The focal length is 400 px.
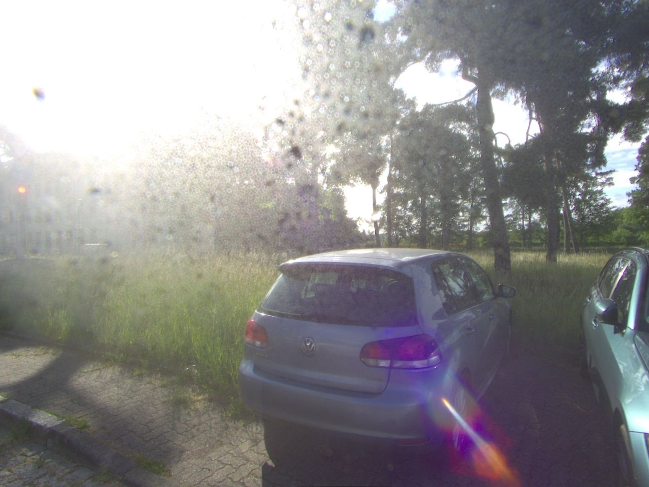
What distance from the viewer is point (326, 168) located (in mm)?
24261

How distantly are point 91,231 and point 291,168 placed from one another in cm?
4420

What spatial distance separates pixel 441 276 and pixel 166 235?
57.9 m

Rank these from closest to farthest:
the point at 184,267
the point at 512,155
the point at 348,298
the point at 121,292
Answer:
the point at 348,298, the point at 121,292, the point at 184,267, the point at 512,155

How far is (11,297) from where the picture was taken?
805 cm

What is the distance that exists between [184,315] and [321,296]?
3.41 meters

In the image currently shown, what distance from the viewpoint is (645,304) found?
2623 mm

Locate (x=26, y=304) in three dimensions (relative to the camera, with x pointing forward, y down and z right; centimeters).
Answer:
(795, 113, -576)

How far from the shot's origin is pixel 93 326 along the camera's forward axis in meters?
5.71

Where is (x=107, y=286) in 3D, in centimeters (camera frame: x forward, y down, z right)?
(598, 61, -318)

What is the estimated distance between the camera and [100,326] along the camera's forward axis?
19.1 ft

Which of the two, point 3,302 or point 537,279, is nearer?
point 3,302

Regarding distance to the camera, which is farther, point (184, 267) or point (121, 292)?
point (184, 267)

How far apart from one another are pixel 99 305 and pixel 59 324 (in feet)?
2.27

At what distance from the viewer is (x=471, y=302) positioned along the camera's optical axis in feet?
11.2

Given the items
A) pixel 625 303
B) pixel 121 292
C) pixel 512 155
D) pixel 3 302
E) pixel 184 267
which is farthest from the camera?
pixel 512 155

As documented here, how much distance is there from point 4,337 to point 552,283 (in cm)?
1218

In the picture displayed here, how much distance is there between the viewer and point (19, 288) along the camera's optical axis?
813cm

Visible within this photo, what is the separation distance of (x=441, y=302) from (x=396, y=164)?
5.14m

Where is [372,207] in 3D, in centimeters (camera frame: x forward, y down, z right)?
(3706, -321, 458)

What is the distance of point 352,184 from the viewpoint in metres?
20.8

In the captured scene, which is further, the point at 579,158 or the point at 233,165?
the point at 233,165

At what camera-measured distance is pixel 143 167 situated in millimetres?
18362
